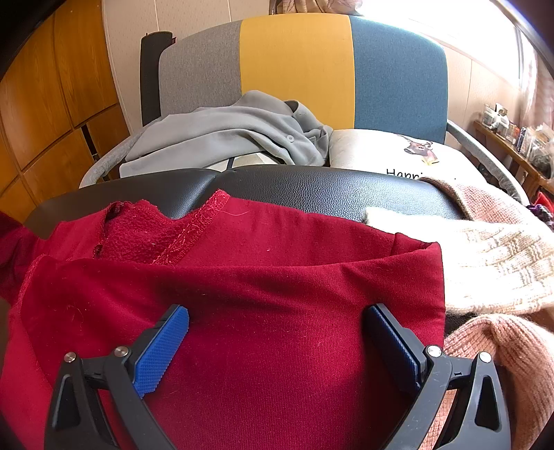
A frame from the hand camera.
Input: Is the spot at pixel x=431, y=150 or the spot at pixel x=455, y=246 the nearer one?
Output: Should be the spot at pixel x=455, y=246.
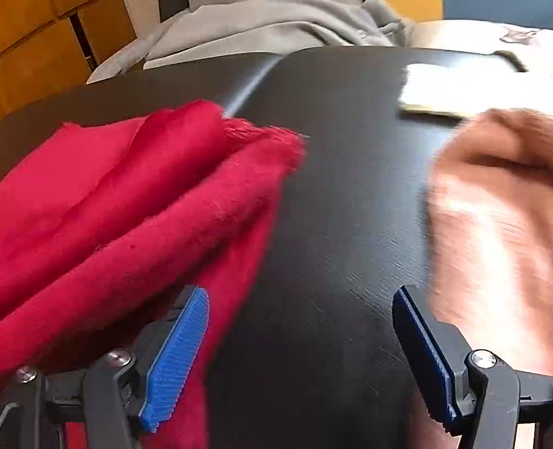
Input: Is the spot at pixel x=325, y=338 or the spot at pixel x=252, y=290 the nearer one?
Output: Should be the spot at pixel x=325, y=338.
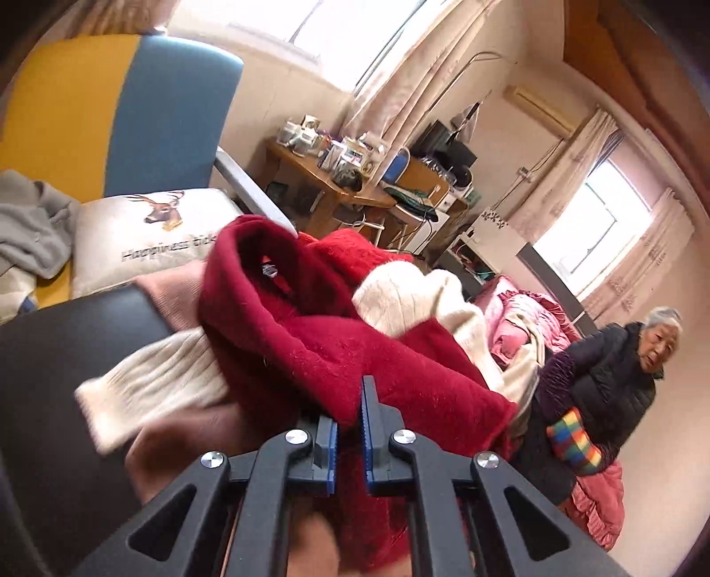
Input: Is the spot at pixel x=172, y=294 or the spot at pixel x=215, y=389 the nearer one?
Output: Should be the spot at pixel x=215, y=389.
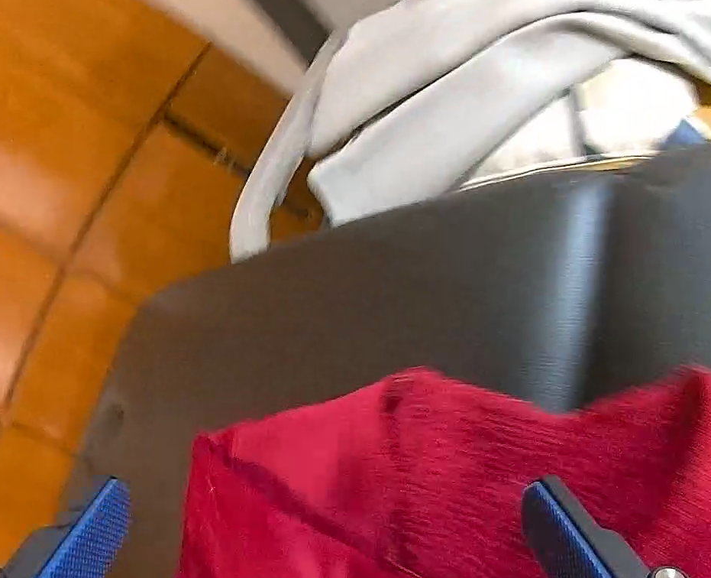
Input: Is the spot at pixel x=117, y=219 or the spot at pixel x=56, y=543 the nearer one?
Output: Should be the spot at pixel x=56, y=543.
